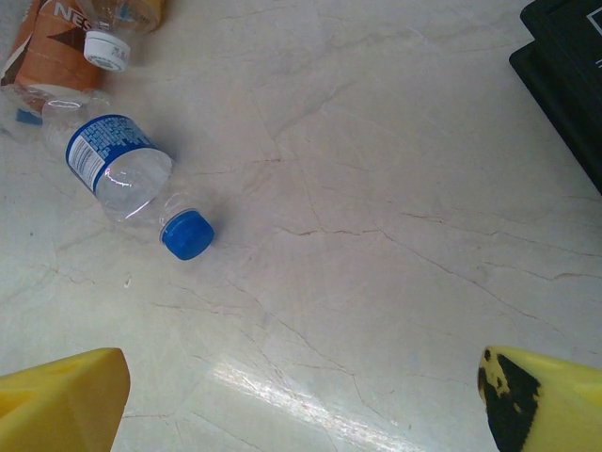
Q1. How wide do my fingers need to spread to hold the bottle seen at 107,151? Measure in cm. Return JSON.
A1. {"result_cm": 5.2}

